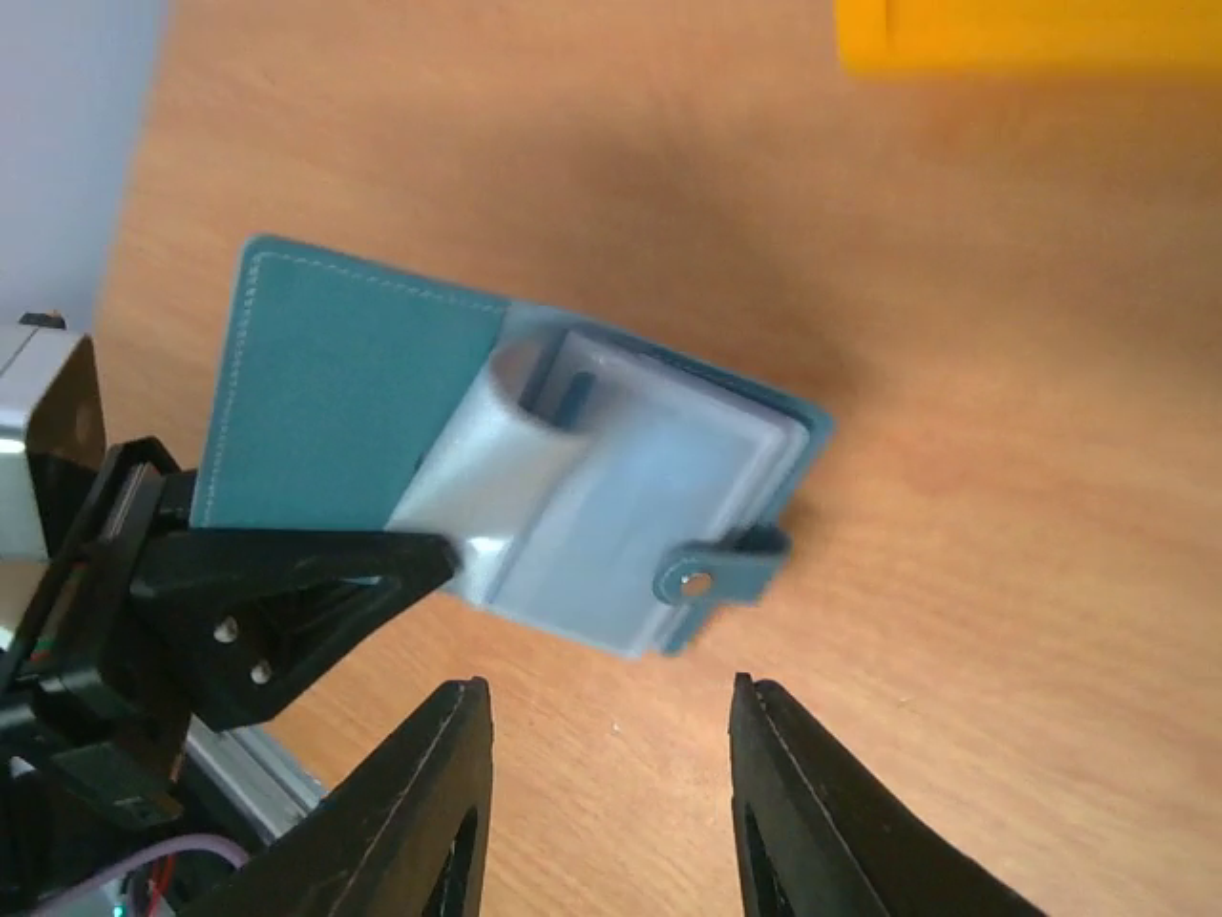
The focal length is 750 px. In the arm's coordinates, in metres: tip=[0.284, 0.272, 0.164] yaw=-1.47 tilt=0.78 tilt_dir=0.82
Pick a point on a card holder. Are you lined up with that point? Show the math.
Card holder: pixel (608, 478)
Where the gripper would land if it went straight down: (899, 613)
Offset right in the image ≈ -0.057 m
Offset up in the image ≈ 0.038 m
Image right, in the arm's axes = (cos(yaw), sin(yaw)) = (cos(-1.47), sin(-1.47)) = (0.101, -0.995)
Image up, in the arm's axes = (-sin(yaw), cos(yaw)) = (0.995, 0.101)
Move = offset right × image right + offset up × image up = -0.057 × (0.101, -0.995) + 0.038 × (0.995, 0.101) = (0.032, 0.061) m
Target = tip + move = (0.284, 0.272) + (0.032, 0.061) = (0.316, 0.333) m
Length of the move = √(0.032² + 0.061²) = 0.069 m
Lined up (within 0.02 m)? 0.069 ≥ 0.02, so no
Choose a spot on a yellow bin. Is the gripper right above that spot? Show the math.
Yellow bin: pixel (884, 33)
Where the gripper would land if it went straight down: (899, 613)
Offset right in the image ≈ 0.011 m
Offset up in the image ≈ 0.161 m
Image right, in the arm's axes = (cos(yaw), sin(yaw)) = (cos(-1.47), sin(-1.47)) = (0.101, -0.995)
Image up, in the arm's axes = (-sin(yaw), cos(yaw)) = (0.995, 0.101)
Move = offset right × image right + offset up × image up = 0.011 × (0.101, -0.995) + 0.161 × (0.995, 0.101) = (0.161, 0.005) m
Target = tip + move = (0.284, 0.272) + (0.161, 0.005) = (0.445, 0.277) m
Length of the move = √(0.161² + 0.005²) = 0.161 m
Lined up (within 0.02 m)? 0.161 ≥ 0.02, so no
